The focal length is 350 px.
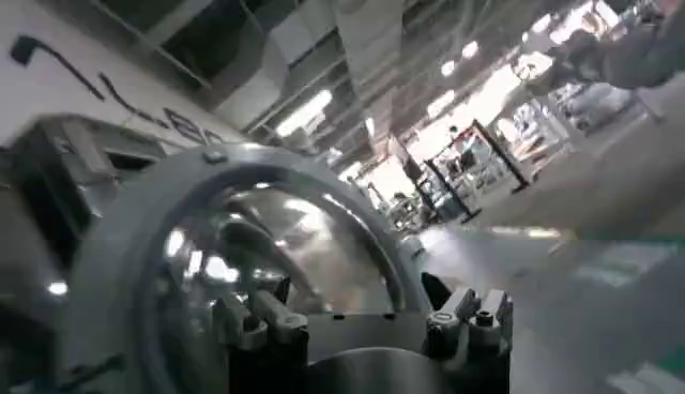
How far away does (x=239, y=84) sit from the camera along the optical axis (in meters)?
5.455

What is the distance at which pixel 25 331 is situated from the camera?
1.012 feet

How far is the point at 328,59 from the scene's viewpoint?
6547mm

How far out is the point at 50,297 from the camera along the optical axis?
0.350 metres

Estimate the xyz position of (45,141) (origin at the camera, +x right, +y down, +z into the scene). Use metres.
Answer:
(-0.433, -0.087, 0.509)

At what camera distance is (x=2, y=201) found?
1.229 ft

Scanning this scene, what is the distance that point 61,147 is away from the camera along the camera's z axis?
0.515 m

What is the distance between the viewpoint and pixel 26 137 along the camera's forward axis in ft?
1.666

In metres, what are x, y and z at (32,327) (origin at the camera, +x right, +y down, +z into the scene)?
(-0.278, 0.112, 0.314)

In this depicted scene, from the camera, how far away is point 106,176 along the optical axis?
21.62 inches

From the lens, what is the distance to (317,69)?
21.590 feet
